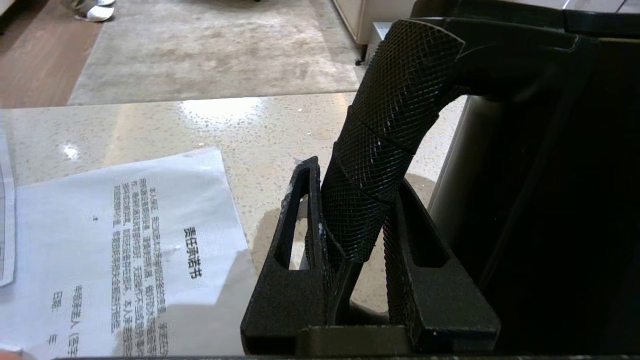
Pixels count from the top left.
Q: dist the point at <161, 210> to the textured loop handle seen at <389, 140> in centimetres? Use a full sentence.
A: Measured point to point, the point at <161, 210> and the textured loop handle seen at <389, 140> are 24.3 cm apart.
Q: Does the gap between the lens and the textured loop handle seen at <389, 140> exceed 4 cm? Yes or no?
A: Yes
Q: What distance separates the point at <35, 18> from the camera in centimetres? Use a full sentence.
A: In this image, the depth of the point at <35, 18> is roughly 191.9 cm.
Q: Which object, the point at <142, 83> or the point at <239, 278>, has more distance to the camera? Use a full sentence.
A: Between the point at <239, 278> and the point at <142, 83>, the one that lies farther from the camera is the point at <142, 83>.
